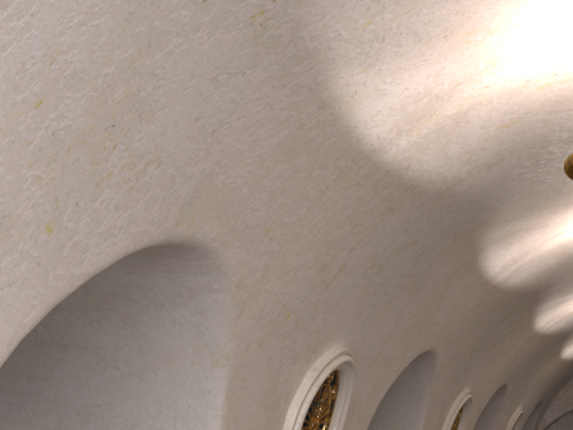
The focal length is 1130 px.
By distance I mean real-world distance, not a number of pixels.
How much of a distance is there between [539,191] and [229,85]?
458 cm

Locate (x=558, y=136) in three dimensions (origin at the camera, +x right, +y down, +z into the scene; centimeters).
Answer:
(181, -53, 750)

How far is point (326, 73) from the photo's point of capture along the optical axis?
16.9 ft

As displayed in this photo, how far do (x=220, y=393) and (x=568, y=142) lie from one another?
3006mm

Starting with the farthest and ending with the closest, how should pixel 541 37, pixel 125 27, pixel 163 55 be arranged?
pixel 541 37, pixel 163 55, pixel 125 27

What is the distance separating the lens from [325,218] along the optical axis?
21.5 feet

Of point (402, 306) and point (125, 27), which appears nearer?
point (125, 27)

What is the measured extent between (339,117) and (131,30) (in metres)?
1.82

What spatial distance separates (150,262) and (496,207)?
3661mm

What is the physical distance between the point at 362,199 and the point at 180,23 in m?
2.76

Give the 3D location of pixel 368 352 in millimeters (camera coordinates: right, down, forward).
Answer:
(658, 1100, 9026)

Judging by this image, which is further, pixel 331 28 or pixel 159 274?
pixel 159 274

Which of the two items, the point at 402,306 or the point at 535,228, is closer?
the point at 402,306

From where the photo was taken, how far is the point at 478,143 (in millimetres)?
7079

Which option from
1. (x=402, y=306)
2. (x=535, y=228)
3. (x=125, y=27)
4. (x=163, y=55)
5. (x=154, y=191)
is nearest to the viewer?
(x=125, y=27)

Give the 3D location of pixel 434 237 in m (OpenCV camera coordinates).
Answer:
(1.09, 0.16, 8.36)

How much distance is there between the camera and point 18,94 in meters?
3.78

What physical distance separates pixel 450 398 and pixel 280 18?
9.29 m

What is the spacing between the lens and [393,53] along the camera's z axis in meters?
5.34

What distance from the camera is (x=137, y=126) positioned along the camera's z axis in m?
4.43

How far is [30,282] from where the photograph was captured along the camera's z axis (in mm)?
4374

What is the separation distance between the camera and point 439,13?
5164 mm

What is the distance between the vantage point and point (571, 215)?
9.85m
